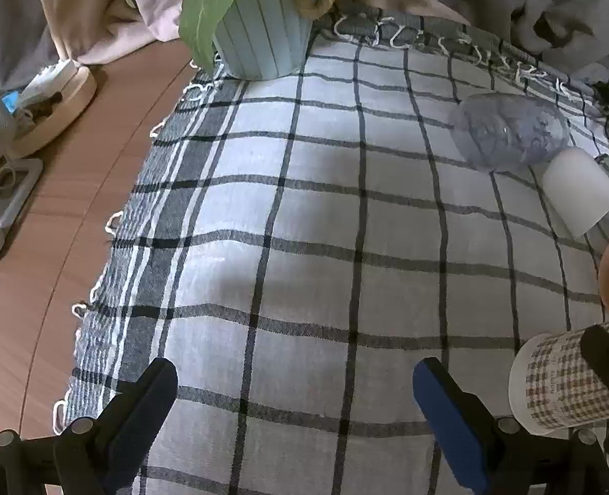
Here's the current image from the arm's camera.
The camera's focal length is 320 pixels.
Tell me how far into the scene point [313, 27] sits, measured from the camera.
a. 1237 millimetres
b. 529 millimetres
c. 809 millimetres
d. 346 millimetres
d. 346 millimetres
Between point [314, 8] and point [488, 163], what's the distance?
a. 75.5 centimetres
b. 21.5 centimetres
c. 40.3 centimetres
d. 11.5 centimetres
b. 21.5 centimetres
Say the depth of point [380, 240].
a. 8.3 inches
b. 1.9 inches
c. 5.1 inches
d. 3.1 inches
a. 8.3 inches
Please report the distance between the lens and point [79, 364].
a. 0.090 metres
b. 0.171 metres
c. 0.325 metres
b. 0.171 metres
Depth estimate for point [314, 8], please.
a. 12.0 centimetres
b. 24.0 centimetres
b. 24.0 centimetres
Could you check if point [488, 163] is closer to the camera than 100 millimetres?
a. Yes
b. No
b. No
